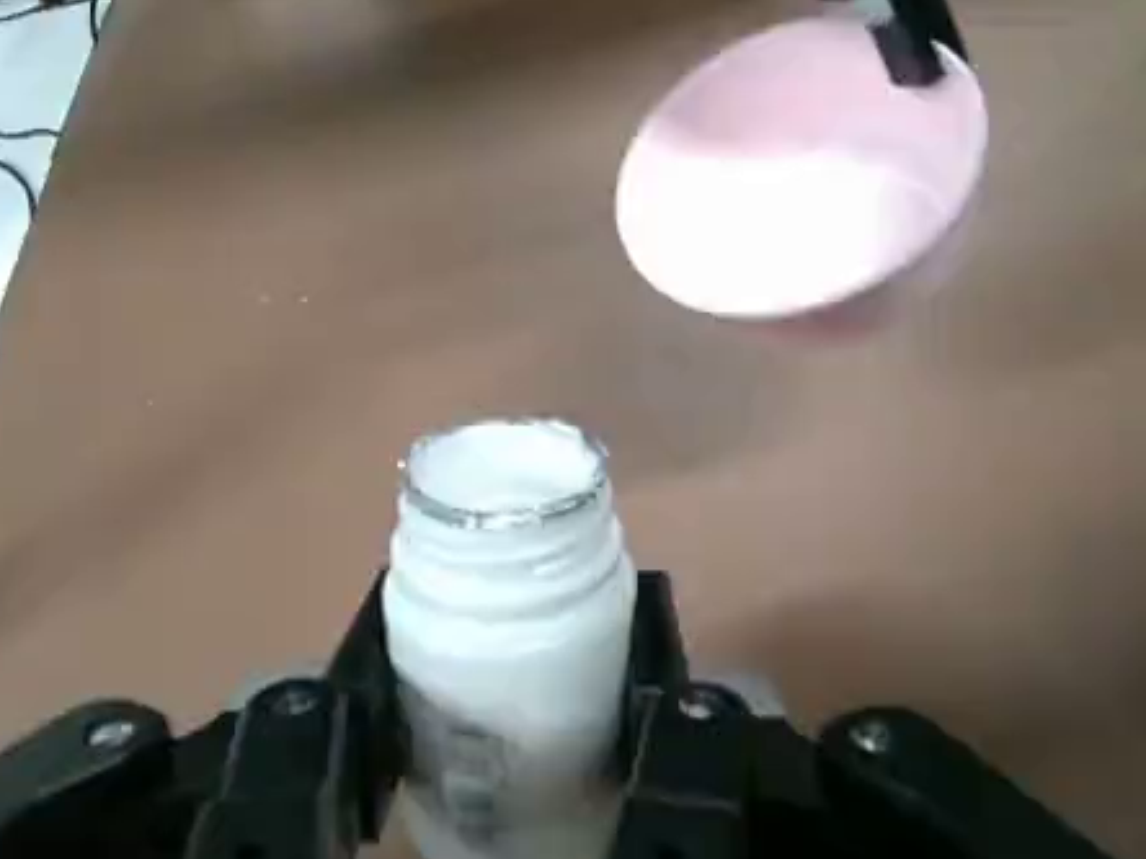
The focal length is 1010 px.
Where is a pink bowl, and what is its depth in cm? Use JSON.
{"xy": [791, 179], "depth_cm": 34.7}
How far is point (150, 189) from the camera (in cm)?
69.9
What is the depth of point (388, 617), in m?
0.125
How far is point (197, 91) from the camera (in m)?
0.800
